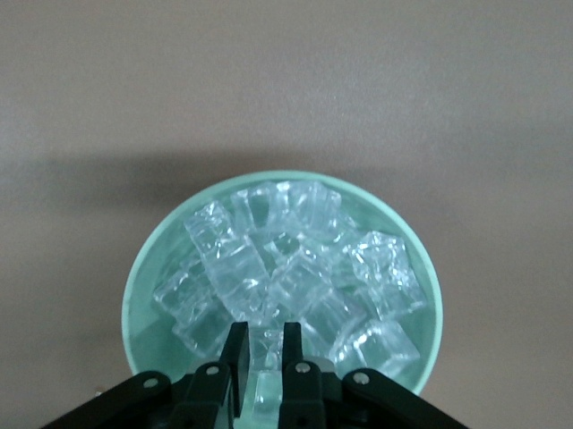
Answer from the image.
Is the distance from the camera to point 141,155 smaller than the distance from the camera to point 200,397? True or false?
False.
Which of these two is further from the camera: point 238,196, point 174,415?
Probably point 238,196.
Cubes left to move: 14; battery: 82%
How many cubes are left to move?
There are 14 cubes left to move.
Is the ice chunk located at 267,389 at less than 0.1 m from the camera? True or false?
False.
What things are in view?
Bowl, clear cubes, black gripper, plain surface
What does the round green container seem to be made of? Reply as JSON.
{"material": "plastic"}
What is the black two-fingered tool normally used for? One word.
Gripping
